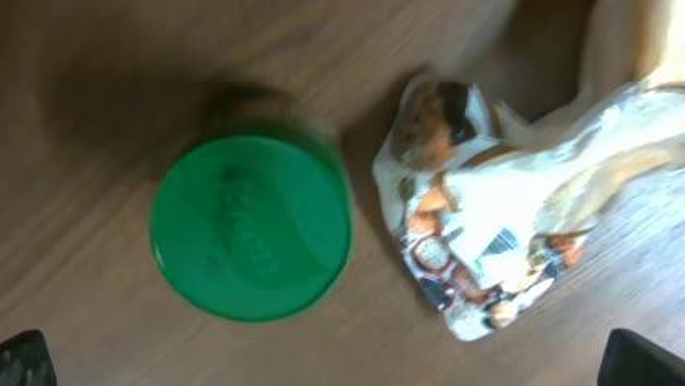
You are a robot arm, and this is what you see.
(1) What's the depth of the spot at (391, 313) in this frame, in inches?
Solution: Approx. 11 in.
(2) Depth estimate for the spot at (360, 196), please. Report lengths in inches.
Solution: Approx. 10 in.
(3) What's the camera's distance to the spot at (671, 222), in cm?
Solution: Approx. 27 cm.
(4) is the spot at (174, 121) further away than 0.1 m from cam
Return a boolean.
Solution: True
